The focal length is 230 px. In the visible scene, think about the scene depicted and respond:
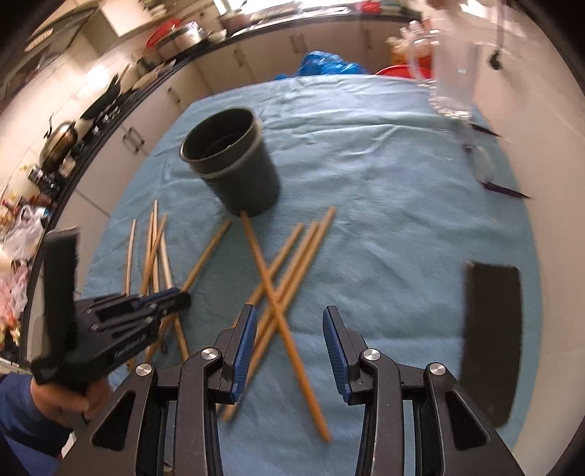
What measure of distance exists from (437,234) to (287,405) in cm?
21.2

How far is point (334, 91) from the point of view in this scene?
337 mm

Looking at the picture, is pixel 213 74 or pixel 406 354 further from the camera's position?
pixel 213 74

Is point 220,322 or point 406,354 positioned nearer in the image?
point 406,354

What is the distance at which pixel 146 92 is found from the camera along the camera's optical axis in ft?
2.615

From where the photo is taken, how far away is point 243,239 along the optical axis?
24.2 cm

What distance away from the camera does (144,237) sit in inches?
11.59

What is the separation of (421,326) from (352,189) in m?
0.158

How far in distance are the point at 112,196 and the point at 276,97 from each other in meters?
0.906

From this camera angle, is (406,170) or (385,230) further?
(406,170)

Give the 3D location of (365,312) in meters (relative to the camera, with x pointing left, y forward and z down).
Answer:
(-0.065, 0.179, 0.051)

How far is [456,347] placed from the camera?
141 mm

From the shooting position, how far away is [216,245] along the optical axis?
249 millimetres

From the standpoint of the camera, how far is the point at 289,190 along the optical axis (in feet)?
0.835

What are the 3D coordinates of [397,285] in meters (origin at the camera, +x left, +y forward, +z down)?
(-0.096, 0.181, 0.028)

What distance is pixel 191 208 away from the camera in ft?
0.945

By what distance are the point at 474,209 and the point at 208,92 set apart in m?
1.717

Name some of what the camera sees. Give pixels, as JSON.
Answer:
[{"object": "black phone", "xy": [492, 330]}, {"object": "glass mug", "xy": [450, 73]}]
